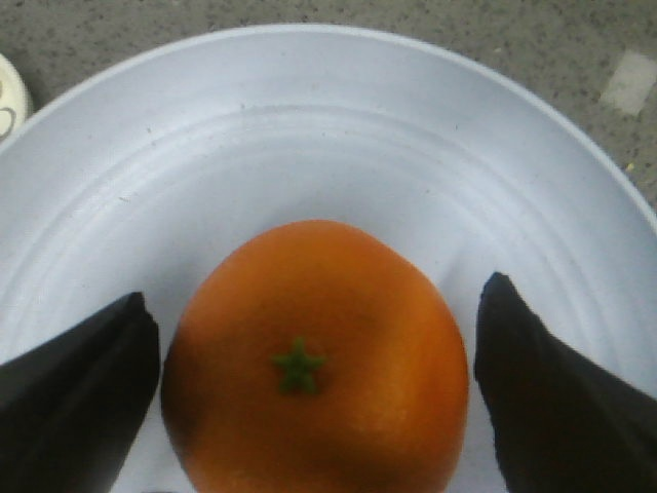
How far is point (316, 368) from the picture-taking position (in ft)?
0.330

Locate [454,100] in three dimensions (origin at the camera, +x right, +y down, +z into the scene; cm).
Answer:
(4.1, -4.1, 16.6)

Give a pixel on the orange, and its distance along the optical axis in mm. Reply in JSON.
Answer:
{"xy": [313, 359], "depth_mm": 101}

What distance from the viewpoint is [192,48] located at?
15.9 centimetres

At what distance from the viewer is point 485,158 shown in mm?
168

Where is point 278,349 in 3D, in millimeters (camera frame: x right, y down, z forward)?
(-10, 26, 103)

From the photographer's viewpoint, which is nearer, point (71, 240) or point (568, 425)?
point (568, 425)

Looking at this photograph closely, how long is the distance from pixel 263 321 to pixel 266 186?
0.075 metres

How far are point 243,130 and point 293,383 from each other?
0.100 m

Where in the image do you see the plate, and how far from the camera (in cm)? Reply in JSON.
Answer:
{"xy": [339, 144], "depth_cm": 17.3}

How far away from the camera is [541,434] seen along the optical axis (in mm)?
83

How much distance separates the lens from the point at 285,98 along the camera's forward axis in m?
0.172

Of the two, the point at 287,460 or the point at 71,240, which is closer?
the point at 287,460

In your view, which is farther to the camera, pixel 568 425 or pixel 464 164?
pixel 464 164

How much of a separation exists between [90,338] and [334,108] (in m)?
0.116

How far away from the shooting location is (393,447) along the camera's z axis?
9.9cm

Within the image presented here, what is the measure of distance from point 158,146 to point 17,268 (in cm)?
5.7

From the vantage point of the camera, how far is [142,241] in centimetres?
16.8

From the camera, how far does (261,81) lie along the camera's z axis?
169 mm
